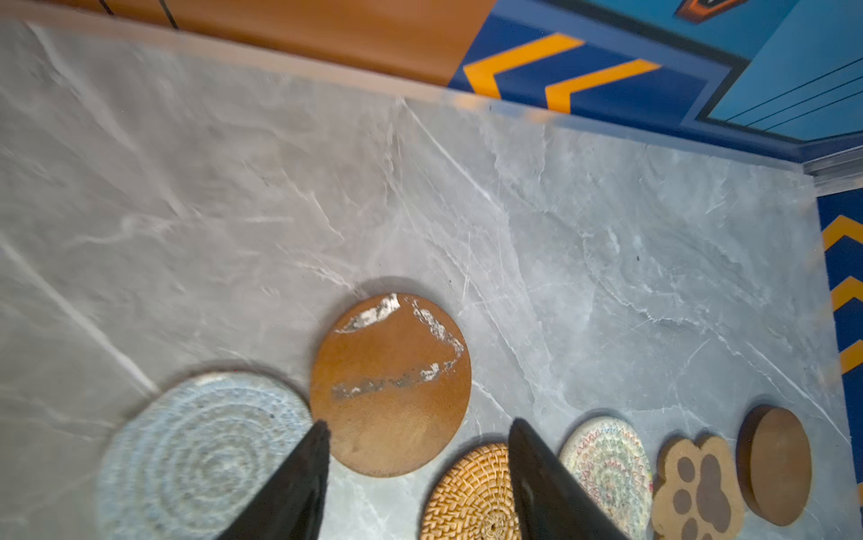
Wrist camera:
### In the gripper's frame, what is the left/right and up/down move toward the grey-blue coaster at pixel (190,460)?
The gripper should go 126 mm to the left and 77 mm down.

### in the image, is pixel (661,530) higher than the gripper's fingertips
No.

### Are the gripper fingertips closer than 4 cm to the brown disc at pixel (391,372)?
No.

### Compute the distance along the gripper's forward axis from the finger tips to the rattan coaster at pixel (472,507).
That'd be 58 mm.

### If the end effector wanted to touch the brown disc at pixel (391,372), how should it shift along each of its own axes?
Measured from the fingertips in the tool frame, the brown disc at pixel (391,372) lies 18 mm to the left, 62 mm down and 88 mm forward.

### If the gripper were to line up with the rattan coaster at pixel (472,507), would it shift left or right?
Should be right.

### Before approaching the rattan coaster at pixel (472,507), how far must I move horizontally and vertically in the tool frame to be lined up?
In the gripper's frame, pointing the fingers straight at the rattan coaster at pixel (472,507) calls for a shift of 38 mm to the right and 153 mm down.

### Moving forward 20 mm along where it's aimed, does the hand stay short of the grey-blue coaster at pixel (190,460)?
Yes.

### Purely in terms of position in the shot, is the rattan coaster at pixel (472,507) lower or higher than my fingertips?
The rattan coaster at pixel (472,507) is lower in the shot.

